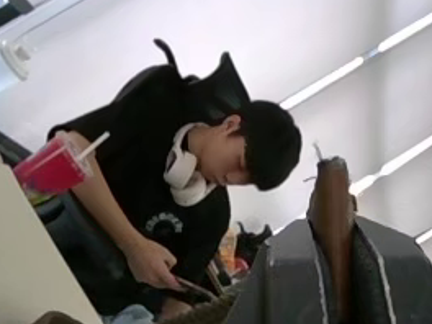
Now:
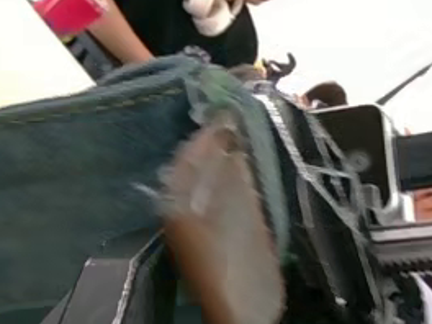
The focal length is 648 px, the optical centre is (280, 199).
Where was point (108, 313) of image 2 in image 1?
on the gripper
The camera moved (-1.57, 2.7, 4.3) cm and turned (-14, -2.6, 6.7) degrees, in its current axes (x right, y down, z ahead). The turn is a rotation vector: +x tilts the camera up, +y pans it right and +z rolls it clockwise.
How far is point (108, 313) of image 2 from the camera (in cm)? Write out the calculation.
Match in image 1: it moves with the camera, so can't triangulate
Depth ≈ 7.0 cm
